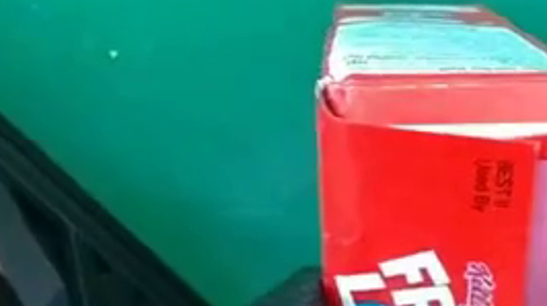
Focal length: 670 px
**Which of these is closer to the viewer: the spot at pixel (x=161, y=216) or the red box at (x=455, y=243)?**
The red box at (x=455, y=243), by the look of it.

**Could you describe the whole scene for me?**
A red cardboard box with white lettering on its front stands out on the right, against a plain green surface. Its top has a pale panel with small print. Something dark, probably part of the gripper, cuts across the lower left corner.

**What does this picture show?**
It shows a close-up of a printed cardboard package over a green surface, with dark parts at the lower edge of the view.

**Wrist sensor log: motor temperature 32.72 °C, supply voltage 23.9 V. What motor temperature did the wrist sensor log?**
The motor temperature was 32.72 °C.

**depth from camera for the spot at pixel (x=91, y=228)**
Close to 23.9 cm.

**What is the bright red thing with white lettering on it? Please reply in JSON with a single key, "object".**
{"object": "cardboard box"}

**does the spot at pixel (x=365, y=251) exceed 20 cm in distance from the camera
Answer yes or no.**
No

